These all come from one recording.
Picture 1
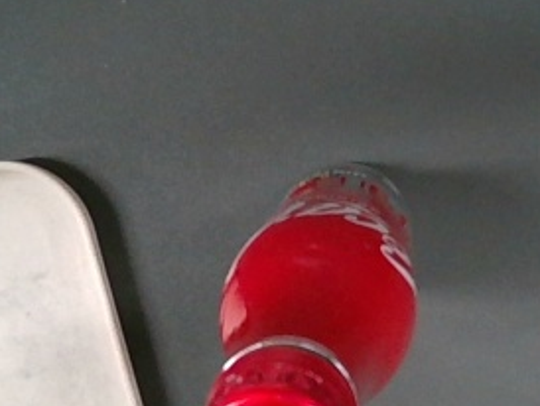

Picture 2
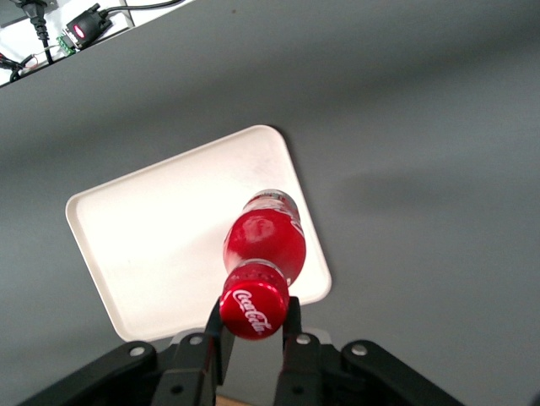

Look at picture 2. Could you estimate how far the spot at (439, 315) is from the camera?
Depth: 45.9 cm.
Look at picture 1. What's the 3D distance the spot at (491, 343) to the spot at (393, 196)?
Just about 7.7 cm.
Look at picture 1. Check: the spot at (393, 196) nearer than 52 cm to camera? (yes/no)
yes
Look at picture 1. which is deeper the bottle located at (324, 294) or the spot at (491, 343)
The spot at (491, 343) is deeper.
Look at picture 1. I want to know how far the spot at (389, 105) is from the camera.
Roughly 29.1 cm from the viewpoint.
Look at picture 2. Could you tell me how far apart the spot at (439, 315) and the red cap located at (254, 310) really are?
Around 43.1 cm, point to point.
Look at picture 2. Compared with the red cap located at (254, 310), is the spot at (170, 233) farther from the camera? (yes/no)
yes
